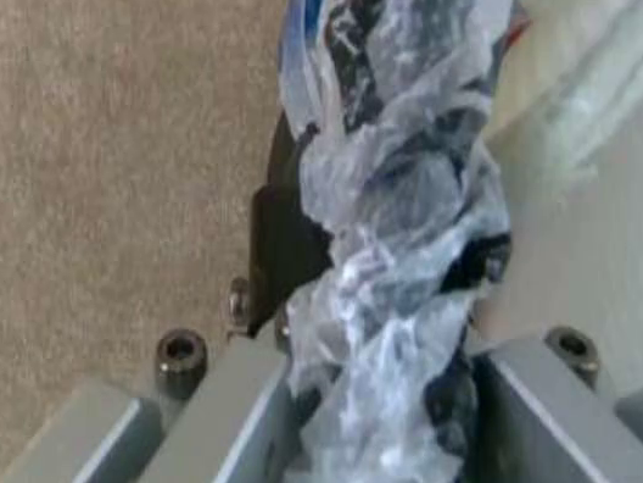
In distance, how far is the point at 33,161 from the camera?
0.391 m

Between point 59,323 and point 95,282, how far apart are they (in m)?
0.031

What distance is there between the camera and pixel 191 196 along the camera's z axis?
1.344ft

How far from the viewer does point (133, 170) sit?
0.403m

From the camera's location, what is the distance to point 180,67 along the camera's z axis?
41.7 cm

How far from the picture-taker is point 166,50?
0.416 metres

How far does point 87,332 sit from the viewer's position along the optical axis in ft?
1.273

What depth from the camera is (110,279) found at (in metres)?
0.394

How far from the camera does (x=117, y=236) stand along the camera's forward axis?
1.303 ft

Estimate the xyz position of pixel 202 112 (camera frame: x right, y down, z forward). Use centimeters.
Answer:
(-8.5, -6.9, 41.7)

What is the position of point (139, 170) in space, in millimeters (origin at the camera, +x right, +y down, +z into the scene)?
(-127, -37, 404)

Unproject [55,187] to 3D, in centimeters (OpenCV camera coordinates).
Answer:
(-18.2, -2.8, 39.2)

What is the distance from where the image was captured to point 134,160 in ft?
1.326
